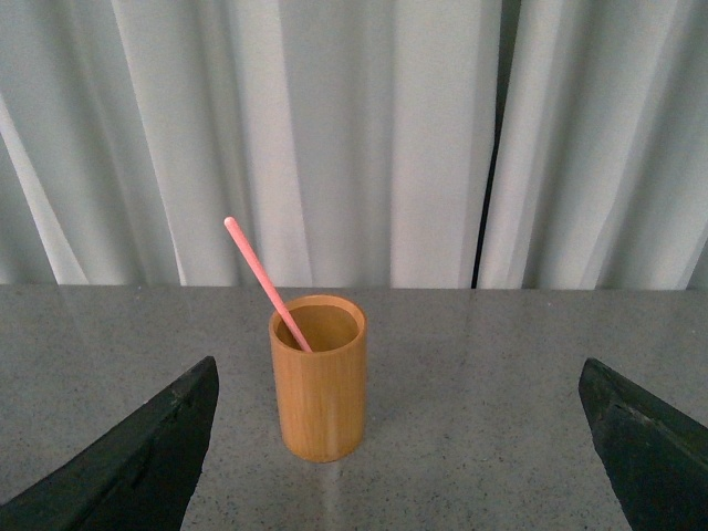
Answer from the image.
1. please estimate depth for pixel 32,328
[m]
0.573 meters
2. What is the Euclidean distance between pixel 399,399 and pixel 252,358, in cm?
17.9 centimeters
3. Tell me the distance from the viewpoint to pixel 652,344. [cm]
53.5 centimeters
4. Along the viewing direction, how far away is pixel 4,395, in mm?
470 millimeters
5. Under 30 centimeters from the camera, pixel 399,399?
Nope
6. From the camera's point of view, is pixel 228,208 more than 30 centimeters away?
Yep
